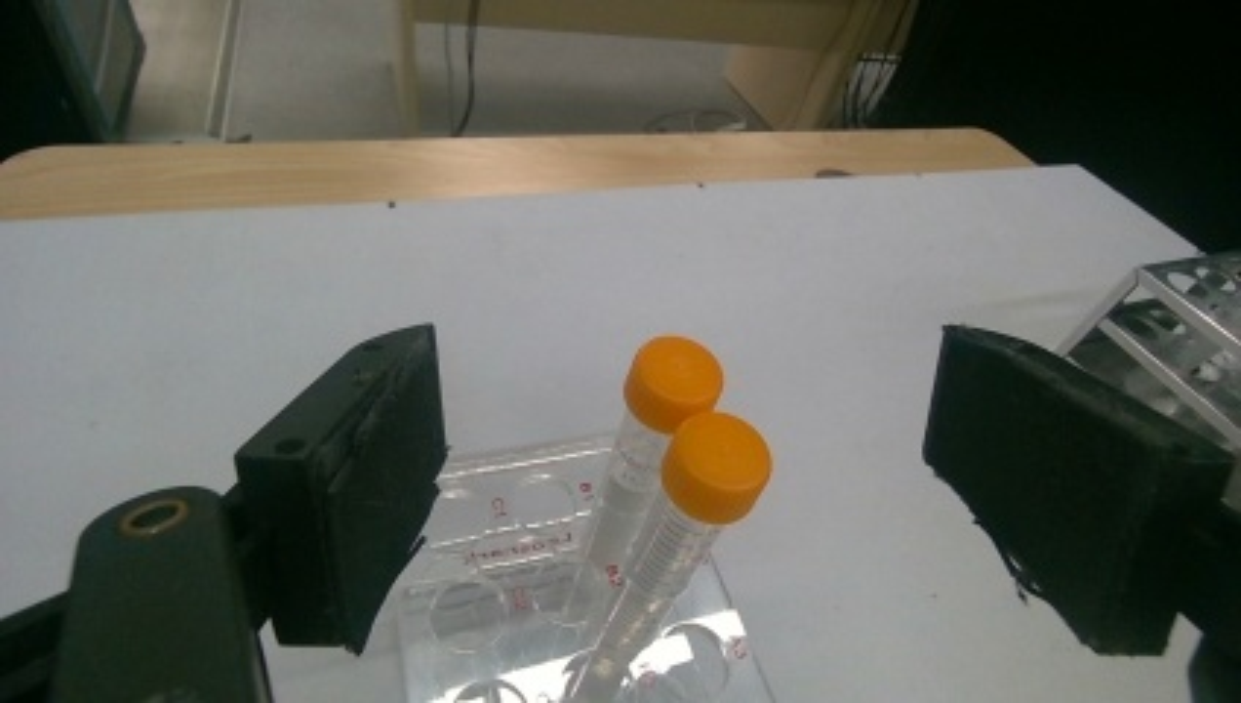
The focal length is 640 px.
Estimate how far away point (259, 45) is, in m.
1.873
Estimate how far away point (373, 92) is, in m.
1.790
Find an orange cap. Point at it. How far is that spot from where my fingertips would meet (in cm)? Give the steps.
Where the fingertips would meet: pixel (678, 388), depth ≈ 11.2 cm
Orange cap: pixel (718, 461), depth ≈ 12.4 cm
Ahead = object depth − fingertip depth = 12.4 − 11.2 = 1.2 cm
Right of the fingertips ≈ 0.9 cm
Down from the fingertips ≈ 1.5 cm
Distance = √(ahead² + right² + down²) = √(1.2² + 0.9² + 1.5²) = 2.1 cm
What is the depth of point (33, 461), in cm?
21.9
